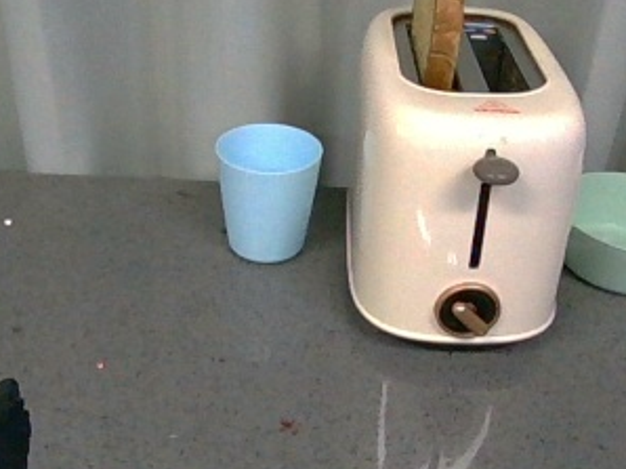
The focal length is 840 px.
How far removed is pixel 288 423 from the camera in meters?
0.489

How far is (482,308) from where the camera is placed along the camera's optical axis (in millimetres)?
511

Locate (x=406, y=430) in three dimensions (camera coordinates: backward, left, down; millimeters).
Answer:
(-489, -54, 114)

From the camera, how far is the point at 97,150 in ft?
2.426

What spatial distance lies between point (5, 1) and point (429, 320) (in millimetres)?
409

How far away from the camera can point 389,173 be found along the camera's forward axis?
0.491 meters

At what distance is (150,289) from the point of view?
59.5 cm

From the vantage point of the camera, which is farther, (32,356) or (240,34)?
(240,34)

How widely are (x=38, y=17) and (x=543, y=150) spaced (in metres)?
0.404

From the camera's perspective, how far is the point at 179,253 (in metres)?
0.638

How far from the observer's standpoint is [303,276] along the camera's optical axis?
2.034 ft

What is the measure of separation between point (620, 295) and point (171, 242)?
33.9cm

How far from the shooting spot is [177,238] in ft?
2.151

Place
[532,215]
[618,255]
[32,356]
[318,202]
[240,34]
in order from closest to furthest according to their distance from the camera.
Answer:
[532,215]
[32,356]
[618,255]
[240,34]
[318,202]

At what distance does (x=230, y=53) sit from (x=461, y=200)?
273 mm

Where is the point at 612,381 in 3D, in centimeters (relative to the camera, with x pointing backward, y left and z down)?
(-53.7, -19.0, 9.4)

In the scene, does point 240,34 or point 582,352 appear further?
point 240,34

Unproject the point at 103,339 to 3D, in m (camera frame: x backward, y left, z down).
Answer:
(-0.546, 0.137, 0.069)

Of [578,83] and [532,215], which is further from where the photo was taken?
[578,83]

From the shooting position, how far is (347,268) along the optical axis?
0.631 metres

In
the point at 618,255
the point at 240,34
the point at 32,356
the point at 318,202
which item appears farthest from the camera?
the point at 318,202

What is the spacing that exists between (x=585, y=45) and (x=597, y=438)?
1.062 feet

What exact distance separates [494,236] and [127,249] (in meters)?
0.290
